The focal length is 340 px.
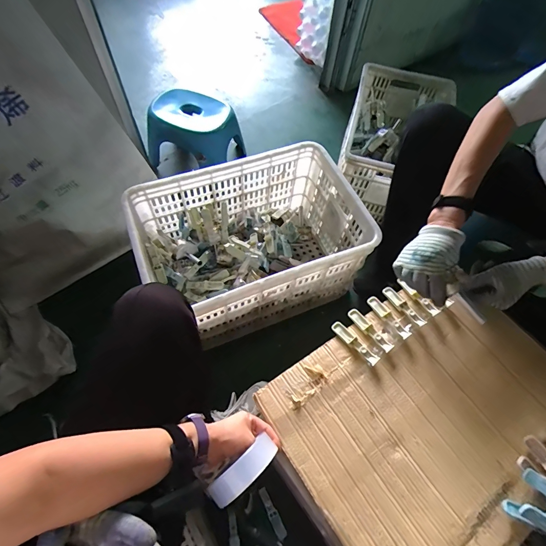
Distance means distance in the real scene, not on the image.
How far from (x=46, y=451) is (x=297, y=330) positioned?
0.674 meters

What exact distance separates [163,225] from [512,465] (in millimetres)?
866

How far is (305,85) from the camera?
1390 mm

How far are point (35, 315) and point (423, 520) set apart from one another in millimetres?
931

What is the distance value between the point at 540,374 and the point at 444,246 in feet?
0.989

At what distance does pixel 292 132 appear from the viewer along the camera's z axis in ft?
4.268

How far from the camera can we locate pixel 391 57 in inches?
58.01

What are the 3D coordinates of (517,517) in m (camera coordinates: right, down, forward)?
(0.356, 0.356, 0.497)

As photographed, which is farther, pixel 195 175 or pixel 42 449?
pixel 195 175

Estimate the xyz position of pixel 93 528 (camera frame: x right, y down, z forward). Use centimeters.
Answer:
(-20.0, 28.3, 37.3)

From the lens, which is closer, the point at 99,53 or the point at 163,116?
the point at 99,53

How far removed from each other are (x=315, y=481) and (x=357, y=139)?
41.72 inches

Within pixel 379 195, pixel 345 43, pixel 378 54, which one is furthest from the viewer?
pixel 378 54

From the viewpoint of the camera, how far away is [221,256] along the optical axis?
0.846m

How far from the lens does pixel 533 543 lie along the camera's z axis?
0.707m

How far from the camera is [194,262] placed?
33.16 inches

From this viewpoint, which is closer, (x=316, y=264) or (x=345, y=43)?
(x=316, y=264)

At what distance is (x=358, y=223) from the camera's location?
82.9 centimetres

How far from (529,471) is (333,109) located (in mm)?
1231

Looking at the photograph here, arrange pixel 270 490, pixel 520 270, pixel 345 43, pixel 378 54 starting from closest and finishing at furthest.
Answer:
pixel 520 270
pixel 270 490
pixel 345 43
pixel 378 54

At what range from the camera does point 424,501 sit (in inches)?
20.43

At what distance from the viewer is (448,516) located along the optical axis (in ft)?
1.672

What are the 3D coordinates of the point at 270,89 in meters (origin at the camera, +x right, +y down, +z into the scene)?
(-0.008, -0.732, 1.342)
